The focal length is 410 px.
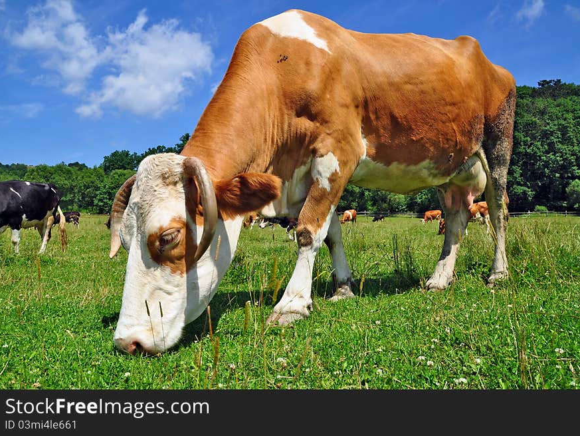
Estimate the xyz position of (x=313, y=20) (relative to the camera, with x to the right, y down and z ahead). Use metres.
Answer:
(0.29, -2.44, 5.09)

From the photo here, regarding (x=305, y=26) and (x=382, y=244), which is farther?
(x=382, y=244)

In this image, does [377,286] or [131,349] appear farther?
[377,286]

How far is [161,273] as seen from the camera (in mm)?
3358

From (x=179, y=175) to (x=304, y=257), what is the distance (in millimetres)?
1709

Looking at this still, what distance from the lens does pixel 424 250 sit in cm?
970

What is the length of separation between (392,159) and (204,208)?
296 centimetres

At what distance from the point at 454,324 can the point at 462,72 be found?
4039 millimetres

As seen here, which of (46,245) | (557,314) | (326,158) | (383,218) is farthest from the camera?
(383,218)

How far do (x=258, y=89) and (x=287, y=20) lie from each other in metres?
1.17

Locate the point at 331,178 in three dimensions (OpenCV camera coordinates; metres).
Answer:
(0.47, -0.44, 4.57)

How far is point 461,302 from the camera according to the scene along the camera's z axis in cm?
449

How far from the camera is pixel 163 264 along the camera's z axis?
11.0ft

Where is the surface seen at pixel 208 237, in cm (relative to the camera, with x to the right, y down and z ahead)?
(-66, 16, 335)

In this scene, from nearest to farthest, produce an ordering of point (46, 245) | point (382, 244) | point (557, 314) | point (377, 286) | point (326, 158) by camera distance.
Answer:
point (557, 314)
point (326, 158)
point (377, 286)
point (382, 244)
point (46, 245)

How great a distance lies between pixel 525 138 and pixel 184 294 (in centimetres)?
6721

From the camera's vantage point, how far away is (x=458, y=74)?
233 inches

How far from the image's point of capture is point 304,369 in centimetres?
288

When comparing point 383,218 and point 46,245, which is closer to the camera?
point 46,245

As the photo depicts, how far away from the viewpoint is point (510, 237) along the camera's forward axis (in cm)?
775

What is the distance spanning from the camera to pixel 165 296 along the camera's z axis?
3.36 m

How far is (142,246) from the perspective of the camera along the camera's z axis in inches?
131
